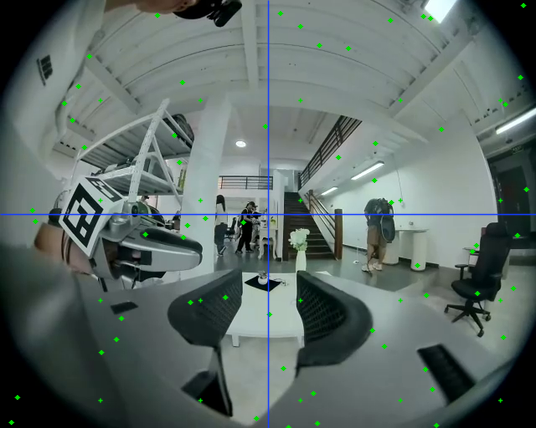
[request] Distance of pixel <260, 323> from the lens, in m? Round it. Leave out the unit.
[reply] 0.4
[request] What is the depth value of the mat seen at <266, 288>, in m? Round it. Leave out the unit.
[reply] 0.7
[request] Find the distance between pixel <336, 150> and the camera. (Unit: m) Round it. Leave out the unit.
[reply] 3.0
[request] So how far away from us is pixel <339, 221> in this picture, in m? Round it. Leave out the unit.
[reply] 3.0
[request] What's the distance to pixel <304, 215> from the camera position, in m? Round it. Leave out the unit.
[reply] 4.7
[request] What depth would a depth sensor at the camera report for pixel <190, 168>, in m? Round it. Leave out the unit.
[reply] 1.0
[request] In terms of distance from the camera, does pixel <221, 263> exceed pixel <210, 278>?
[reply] Yes.
